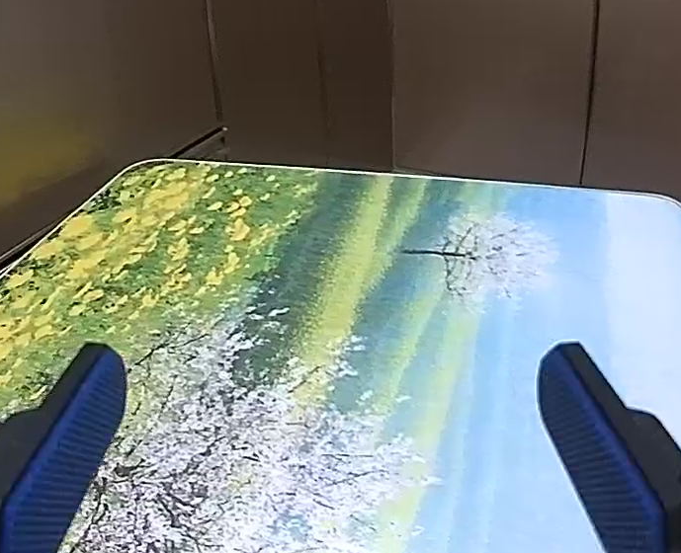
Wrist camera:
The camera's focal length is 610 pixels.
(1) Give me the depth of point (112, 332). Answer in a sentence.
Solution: Its depth is about 412 mm.
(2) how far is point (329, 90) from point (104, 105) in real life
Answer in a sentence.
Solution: The distance is about 544 mm.
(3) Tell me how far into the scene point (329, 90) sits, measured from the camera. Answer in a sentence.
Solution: The camera is 1077 mm from point (329, 90).
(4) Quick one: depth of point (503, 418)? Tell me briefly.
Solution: Close to 334 mm.
